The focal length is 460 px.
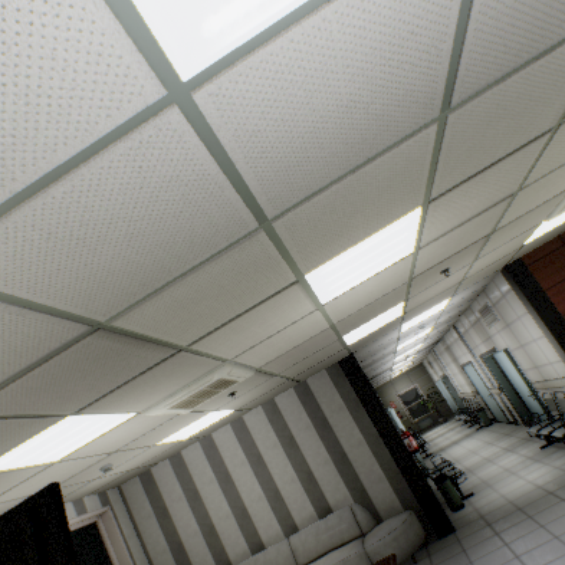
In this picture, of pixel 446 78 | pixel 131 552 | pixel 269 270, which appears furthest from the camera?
pixel 131 552

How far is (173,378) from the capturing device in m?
3.90

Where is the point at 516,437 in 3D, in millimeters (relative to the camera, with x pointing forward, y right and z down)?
(10954, 5838, 3899)

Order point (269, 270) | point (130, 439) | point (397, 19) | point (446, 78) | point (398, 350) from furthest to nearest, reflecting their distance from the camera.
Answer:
point (398, 350), point (130, 439), point (269, 270), point (446, 78), point (397, 19)

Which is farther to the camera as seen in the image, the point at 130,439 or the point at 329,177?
the point at 130,439

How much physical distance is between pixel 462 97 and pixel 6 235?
199 cm

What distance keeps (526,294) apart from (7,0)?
8101 millimetres

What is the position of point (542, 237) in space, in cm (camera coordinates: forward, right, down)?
(715, 403, -65)

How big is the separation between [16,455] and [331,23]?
12.4ft

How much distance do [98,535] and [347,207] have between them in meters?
7.51

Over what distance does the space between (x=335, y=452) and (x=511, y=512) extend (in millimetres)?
2795

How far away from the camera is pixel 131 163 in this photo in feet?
5.08

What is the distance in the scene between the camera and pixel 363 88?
71.4 inches

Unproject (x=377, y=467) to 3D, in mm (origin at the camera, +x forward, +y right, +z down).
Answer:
(7395, 1600, 3144)

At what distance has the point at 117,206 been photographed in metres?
1.69

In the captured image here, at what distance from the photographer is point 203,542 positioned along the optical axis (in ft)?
25.2

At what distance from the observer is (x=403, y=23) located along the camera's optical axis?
1.63 metres

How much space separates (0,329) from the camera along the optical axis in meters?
1.98

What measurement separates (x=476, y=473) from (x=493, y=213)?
7.51m

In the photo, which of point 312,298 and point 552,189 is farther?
point 552,189

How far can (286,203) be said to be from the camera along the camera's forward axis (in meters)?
2.27

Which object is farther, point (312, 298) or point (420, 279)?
point (420, 279)

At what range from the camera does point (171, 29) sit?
1.23m
